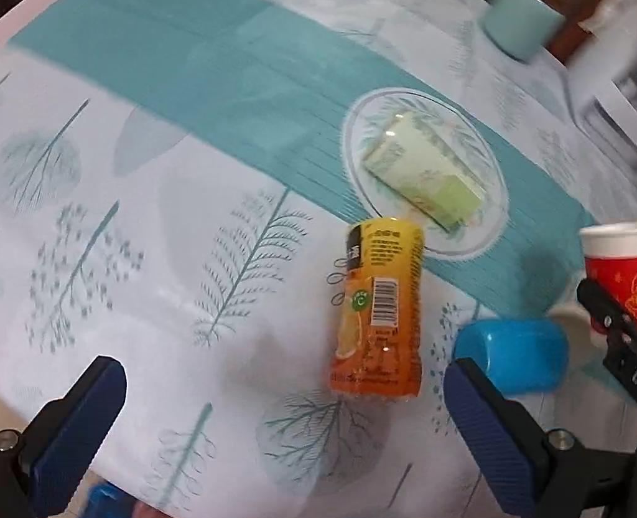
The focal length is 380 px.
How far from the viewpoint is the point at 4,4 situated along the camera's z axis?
0.814 meters

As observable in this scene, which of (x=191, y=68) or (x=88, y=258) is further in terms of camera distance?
(x=191, y=68)

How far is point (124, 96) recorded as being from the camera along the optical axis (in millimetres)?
310

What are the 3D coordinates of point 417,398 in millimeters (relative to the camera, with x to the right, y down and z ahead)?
(87, 121, 309)

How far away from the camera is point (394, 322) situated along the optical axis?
0.254m

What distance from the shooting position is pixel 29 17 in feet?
0.992

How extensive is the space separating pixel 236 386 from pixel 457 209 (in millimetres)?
238

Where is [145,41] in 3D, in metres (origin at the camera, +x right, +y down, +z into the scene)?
(-0.185, -0.236, 0.335)

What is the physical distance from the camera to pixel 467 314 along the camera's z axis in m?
0.349

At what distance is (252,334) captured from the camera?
0.286 metres

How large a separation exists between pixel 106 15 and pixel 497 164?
0.511m

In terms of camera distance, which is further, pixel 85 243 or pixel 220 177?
pixel 220 177

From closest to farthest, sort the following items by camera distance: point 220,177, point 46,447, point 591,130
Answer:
point 46,447, point 220,177, point 591,130

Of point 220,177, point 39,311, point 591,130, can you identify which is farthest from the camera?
point 591,130

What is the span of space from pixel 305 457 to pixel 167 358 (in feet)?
0.428

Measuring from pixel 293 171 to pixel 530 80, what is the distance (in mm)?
493

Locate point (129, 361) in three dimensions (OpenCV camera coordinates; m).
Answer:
(-0.139, 0.077, 0.251)

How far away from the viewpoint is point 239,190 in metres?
0.317

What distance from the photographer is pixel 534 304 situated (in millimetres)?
381

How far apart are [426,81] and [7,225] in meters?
0.488

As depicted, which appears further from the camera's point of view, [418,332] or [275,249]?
[275,249]

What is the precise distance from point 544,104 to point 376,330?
531 millimetres

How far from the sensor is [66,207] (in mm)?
267
